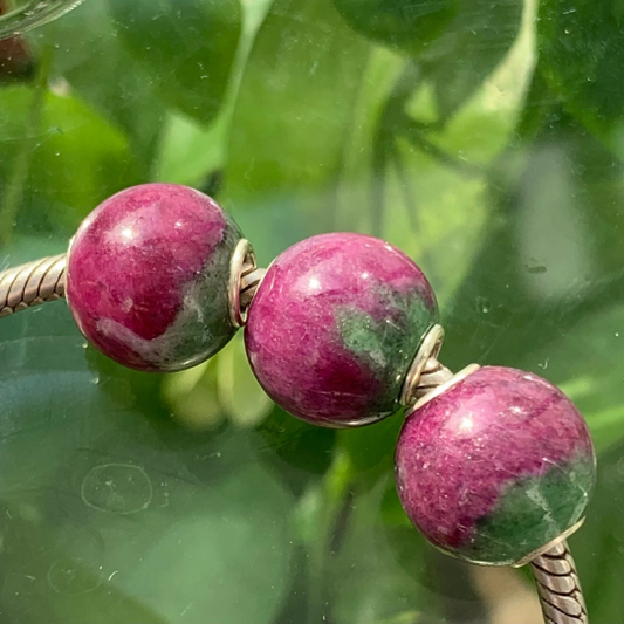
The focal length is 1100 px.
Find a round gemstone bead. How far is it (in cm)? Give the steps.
Location: (494, 465)
Edge pixels: (405, 509), (583, 423)
Size in pixels = sqrt((583 - 405)^2 + (509 - 423)^2) = 198 px
Real size: about 1.3 cm
Distance = focal length * real size / size in pixels = 1100 * 1.3 / 198 = 7.2 cm
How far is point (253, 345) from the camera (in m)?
0.078
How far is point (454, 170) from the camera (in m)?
0.094
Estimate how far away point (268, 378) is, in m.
0.078
